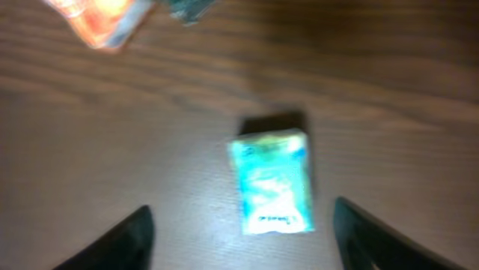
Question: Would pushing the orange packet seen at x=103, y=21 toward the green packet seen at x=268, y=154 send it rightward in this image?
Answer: yes

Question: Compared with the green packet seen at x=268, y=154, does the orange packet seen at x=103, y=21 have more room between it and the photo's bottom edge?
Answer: yes

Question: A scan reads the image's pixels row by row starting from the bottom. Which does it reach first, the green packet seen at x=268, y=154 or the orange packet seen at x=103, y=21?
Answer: the green packet

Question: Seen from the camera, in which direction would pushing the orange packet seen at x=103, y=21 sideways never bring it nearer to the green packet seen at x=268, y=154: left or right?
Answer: left

